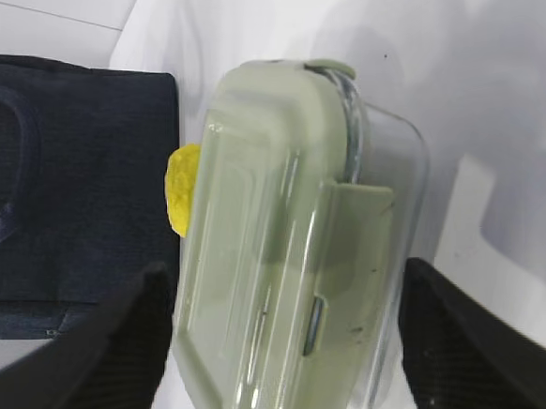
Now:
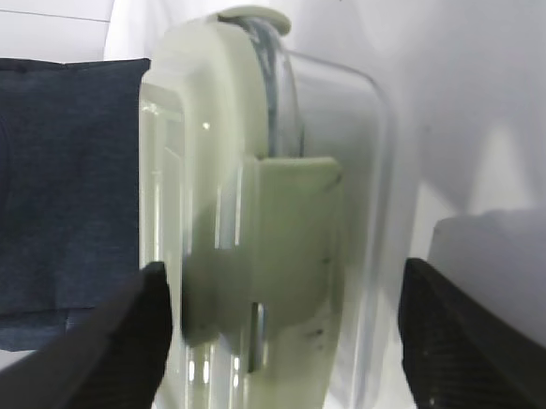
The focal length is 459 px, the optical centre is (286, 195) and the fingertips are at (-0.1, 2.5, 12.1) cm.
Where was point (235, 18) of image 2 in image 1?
[318, 68]
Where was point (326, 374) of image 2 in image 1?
[358, 367]
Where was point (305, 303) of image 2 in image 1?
[353, 303]
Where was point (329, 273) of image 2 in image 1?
[375, 281]
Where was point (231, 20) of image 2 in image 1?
[314, 69]
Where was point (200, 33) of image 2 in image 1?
[289, 77]
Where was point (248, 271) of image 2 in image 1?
[315, 271]
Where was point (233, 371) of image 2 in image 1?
[289, 352]
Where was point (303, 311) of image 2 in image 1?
[351, 310]
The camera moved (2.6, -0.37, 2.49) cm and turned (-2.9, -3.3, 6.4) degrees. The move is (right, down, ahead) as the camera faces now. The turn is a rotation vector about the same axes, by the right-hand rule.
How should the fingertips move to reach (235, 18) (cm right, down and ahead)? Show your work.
Match in image 1: (318, 68)
Lens distortion: small
Without the rotation = (318, 68) rotated by (2.9, 3.3, -6.4) degrees = (329, 38)
Disparity in x = 329 - 235 = 94 px
Pixels from centre = 329 - 286 = 43 px
Depth = (focal length × move right - pixels from centre × move ahead) / disparity = (459 × 2.6 - 43 × 2.49) / 94 = (1193.4 - 107.07) / 94 = 1086.33 / 94 = 11.6 cm
Right of the camera = (x - centre x) × depth / focal length = (235 - 286) × 11.6 / 459 = -1.3 cm
Down from the camera = (y - centre y) × depth / focal length = (18 - 195) × 11.6 / 459 = -4.5 cm
From the fingertips = (right, down, depth) - fingertips = (-1.3, -4.5, 11.6) - (-0.1, 2.5, 12.1) = (-1.2, -7.0, -0.5) cm
Between the fingers? no
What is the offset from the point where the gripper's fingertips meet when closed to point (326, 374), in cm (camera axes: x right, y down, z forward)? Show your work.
Match in image 1: (358, 367)
Lens distortion: small
Without the rotation = (358, 367) rotated by (2.9, 3.3, -6.4) degrees = (401, 332)
Disparity in x = 401 - 326 = 75 px
Pixels from centre = 401 - 286 = 115 px
Depth = (focal length × move right - pixels from centre × move ahead) / disparity = (459 × 2.6 - 115 × 2.49) / 75 = (1193.4 - 286.35) / 75 = 907.05 / 75 = 12.1 cm
Right of the camera = (x - centre x) × depth / focal length = (326 - 286) × 12.1 / 459 = 1.1 cm
Down from the camera = (y - centre y) × depth / focal length = (374 - 195) × 12.1 / 459 = 4.7 cm
From the fingertips = (right, down, depth) - fingertips = (1.1, 4.7, 12.1) - (-0.1, 2.5, 12.1) = (1.2, 2.2, 0.0) cm
Between the fingers? no
